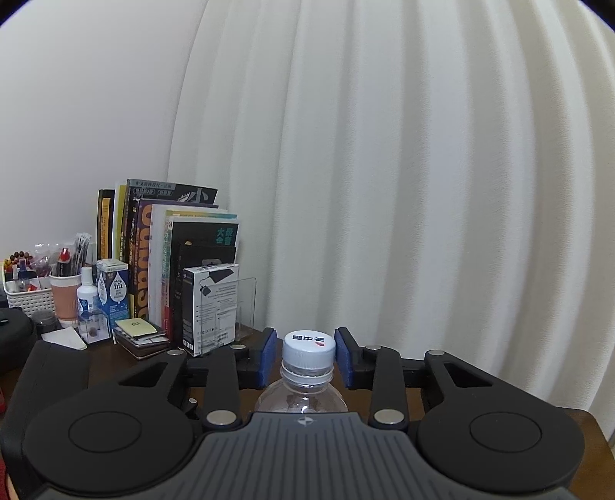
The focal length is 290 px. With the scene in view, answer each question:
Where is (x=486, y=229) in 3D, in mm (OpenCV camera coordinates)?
(298, -58, 409)

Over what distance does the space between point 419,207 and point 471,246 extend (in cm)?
11.3

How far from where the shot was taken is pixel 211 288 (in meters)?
0.444

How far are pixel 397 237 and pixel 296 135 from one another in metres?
0.277

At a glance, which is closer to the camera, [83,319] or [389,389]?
[389,389]

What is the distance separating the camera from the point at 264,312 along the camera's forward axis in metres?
0.604

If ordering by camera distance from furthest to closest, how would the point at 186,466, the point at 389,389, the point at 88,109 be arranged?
the point at 88,109
the point at 389,389
the point at 186,466

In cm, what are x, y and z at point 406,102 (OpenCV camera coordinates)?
(17.8, -29.3, 44.0)

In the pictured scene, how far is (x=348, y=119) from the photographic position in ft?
1.579

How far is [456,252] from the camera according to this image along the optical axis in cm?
43.9

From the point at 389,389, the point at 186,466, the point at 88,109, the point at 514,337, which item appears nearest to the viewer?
the point at 186,466

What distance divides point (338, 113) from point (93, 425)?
57.1cm

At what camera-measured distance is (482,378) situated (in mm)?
68

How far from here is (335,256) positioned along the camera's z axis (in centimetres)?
52.3

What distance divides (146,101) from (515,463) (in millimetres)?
934

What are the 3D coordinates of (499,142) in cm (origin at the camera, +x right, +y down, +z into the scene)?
(32.3, -20.4, 37.3)

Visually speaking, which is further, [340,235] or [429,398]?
[340,235]

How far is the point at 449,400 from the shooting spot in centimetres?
5.9

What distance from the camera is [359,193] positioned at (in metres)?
0.489

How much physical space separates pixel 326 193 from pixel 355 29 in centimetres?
37.4

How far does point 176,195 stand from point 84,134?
367 mm

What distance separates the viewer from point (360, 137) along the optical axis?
0.474 meters
